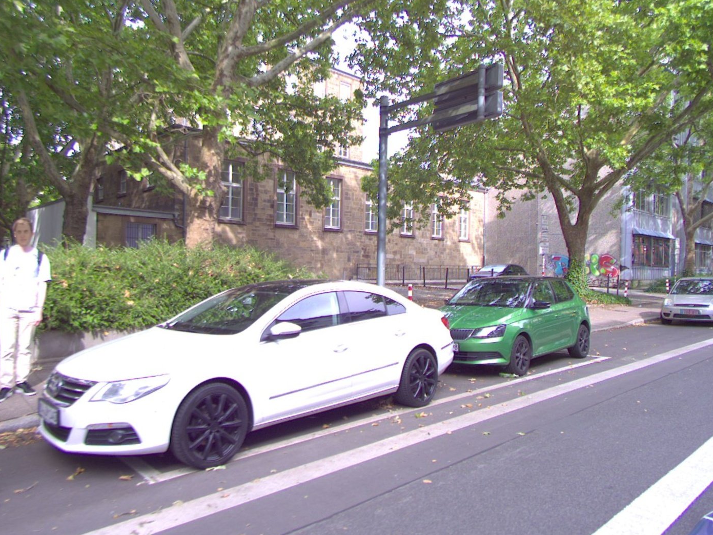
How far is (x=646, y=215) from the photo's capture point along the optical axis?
3758 cm

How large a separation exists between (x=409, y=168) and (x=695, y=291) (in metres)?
10.6

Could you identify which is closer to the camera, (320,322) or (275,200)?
(320,322)

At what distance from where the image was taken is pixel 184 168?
8.26 metres

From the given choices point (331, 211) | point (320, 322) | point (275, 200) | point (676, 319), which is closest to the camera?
point (320, 322)

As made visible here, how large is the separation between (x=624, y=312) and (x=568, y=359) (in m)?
10.4

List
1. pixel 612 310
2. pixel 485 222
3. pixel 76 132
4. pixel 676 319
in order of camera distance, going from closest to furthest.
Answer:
pixel 76 132
pixel 676 319
pixel 612 310
pixel 485 222

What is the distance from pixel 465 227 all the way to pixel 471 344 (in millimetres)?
35053

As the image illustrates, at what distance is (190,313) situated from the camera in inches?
210

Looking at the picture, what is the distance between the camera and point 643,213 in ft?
122

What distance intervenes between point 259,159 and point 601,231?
84.2 ft

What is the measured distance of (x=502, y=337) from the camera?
7474 mm

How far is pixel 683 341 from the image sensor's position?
1151cm

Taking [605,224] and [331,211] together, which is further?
[605,224]

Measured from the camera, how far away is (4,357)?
5.25 meters

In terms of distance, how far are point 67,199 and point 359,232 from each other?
19.6 m

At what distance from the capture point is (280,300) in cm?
465

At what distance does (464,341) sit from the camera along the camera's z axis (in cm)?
754

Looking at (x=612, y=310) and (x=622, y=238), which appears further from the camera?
(x=622, y=238)

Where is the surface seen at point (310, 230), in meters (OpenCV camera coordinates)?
(-2.74, -2.13, 29.87)

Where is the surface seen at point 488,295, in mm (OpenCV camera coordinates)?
(2464, 511, 9850)

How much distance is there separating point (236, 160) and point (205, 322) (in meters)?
23.1

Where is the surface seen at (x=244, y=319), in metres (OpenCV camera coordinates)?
(-1.03, 0.46, 4.58)
